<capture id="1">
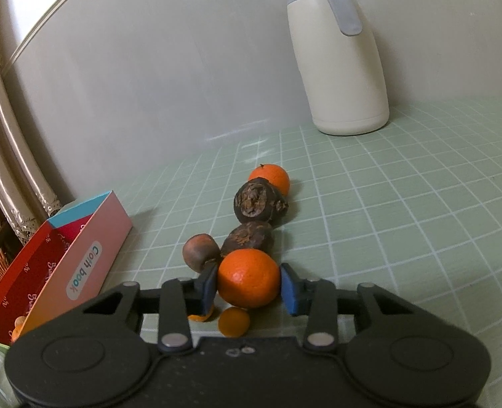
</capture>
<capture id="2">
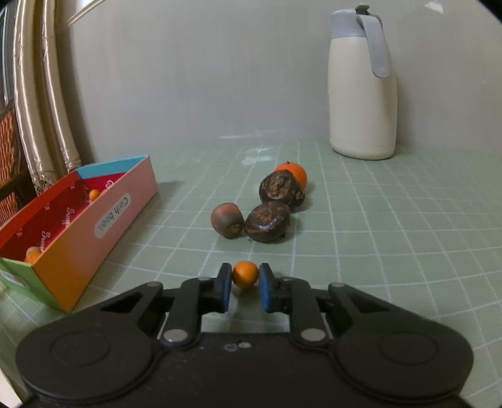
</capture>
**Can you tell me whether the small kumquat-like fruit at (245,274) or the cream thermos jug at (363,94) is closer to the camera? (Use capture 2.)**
The small kumquat-like fruit

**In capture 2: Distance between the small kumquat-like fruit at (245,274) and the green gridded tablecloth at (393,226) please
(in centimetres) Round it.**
Around 16 centimeters

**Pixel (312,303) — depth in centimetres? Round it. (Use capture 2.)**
Around 7 centimeters

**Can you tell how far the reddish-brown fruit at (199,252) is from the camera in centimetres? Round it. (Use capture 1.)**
Around 18 centimeters

